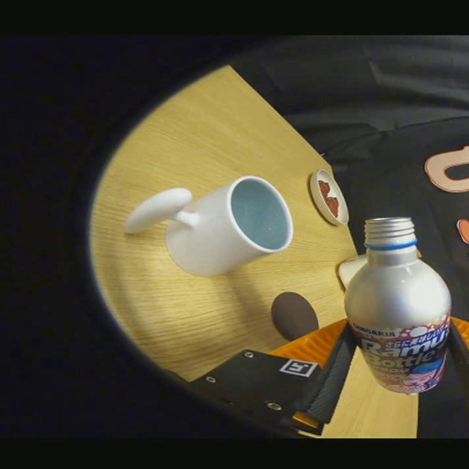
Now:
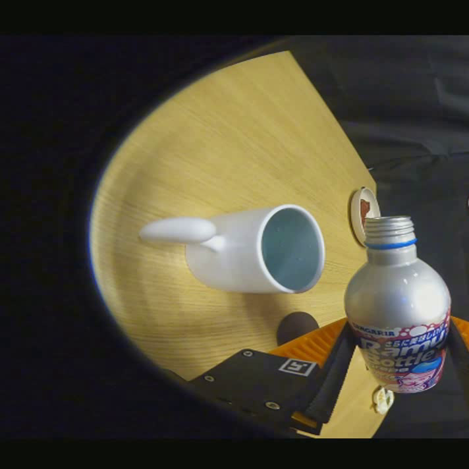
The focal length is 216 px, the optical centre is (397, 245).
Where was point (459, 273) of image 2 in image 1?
[434, 236]
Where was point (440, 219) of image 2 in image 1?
[400, 189]
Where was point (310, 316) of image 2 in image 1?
[299, 295]
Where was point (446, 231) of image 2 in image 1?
[409, 200]
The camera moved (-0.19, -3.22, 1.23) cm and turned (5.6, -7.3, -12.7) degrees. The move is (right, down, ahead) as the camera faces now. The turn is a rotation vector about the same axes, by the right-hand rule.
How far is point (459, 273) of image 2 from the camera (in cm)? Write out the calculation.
Same point in image 1: (434, 236)
Lens distortion: too large to triangulate
Depth by eye ≈ 72.4 cm
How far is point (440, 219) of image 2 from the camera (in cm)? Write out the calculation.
Same point in image 1: (400, 189)
Lens distortion: too large to triangulate
Depth by eye ≈ 78.7 cm
